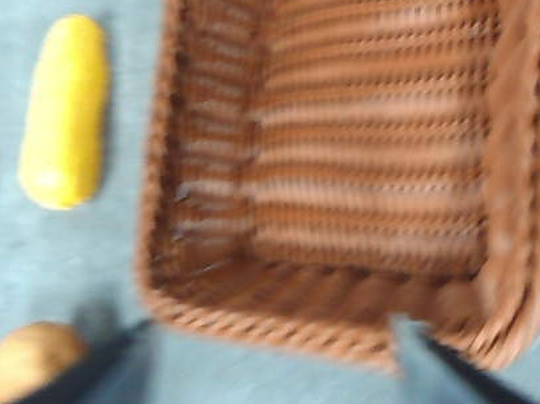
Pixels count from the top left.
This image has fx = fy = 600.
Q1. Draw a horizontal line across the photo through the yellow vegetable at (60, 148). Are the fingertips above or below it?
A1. below

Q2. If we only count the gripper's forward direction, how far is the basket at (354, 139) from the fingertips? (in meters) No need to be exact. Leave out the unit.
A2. 0.19

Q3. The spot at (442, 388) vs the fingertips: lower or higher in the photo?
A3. lower

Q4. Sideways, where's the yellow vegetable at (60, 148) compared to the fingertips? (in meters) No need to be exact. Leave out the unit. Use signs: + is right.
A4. -0.14

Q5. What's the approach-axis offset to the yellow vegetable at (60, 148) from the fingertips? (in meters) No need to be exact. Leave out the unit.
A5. 0.26

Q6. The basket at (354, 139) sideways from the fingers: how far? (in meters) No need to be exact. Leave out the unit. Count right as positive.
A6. 0.04

